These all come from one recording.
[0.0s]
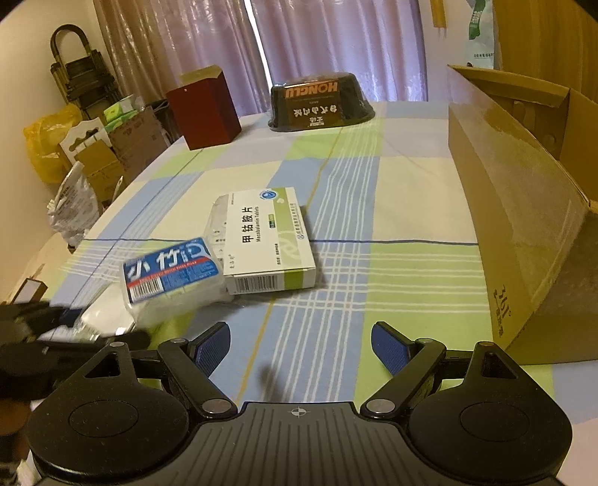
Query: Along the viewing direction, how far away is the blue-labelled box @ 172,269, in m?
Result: 0.20
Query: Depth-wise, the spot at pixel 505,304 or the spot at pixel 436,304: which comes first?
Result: spot at pixel 505,304
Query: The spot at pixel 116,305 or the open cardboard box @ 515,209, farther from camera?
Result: spot at pixel 116,305
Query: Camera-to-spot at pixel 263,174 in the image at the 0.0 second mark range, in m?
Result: 0.38
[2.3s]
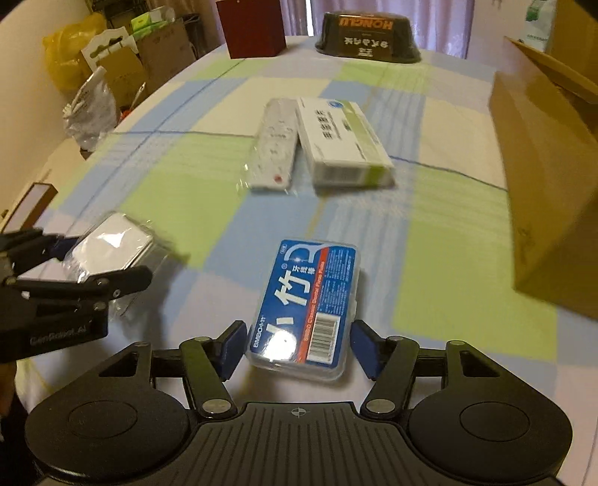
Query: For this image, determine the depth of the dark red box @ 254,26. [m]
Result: 0.39
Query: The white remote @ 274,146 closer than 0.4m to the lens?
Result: yep
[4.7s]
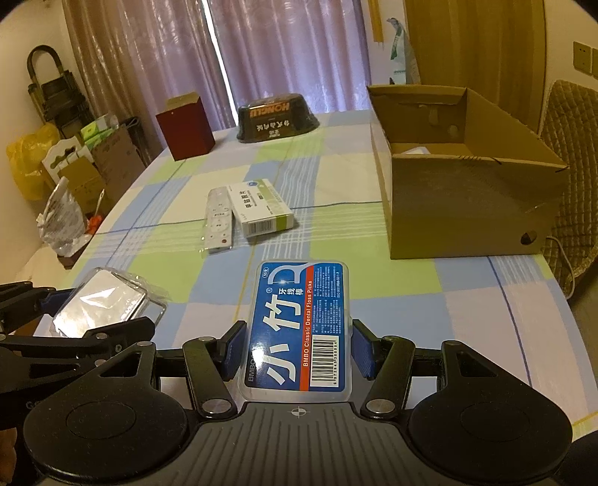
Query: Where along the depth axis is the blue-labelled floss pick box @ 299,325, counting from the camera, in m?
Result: 0.13
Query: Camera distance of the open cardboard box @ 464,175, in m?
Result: 0.22
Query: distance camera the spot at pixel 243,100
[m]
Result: 1.44
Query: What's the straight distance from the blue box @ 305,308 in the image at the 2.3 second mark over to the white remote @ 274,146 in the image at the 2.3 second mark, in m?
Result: 0.19
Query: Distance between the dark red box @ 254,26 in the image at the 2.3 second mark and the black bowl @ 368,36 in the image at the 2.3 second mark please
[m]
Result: 0.22
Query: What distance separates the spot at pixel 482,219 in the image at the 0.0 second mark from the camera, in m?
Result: 0.20
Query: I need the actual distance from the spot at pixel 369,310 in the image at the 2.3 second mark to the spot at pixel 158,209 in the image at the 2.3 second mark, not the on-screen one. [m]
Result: 0.22
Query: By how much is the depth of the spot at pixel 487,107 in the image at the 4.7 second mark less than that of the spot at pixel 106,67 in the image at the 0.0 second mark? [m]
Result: 0.92
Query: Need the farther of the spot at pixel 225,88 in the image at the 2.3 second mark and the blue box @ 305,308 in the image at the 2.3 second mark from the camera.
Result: spot at pixel 225,88 in the image at the 2.3 second mark
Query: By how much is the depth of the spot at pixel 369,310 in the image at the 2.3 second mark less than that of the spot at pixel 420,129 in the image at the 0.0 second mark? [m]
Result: 0.22
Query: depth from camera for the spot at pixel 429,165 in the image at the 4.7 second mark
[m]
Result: 0.22
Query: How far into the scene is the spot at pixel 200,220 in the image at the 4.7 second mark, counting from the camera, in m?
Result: 0.44
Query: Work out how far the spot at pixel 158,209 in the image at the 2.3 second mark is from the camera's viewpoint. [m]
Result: 0.25
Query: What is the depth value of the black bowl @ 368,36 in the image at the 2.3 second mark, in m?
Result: 0.37
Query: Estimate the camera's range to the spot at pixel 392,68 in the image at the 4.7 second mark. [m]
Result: 0.50
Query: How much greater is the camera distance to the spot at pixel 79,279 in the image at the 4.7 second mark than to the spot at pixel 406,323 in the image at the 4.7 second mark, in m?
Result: 0.15
